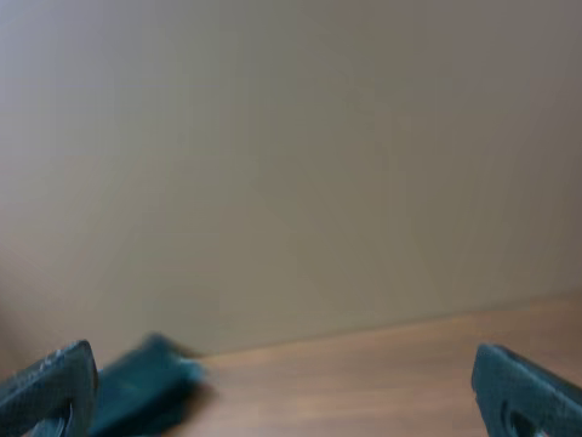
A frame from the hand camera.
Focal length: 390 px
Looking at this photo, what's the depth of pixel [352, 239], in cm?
Depth: 61.2 cm.
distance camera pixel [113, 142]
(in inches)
About 25.7 in.
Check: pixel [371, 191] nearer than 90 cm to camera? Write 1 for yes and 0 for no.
1
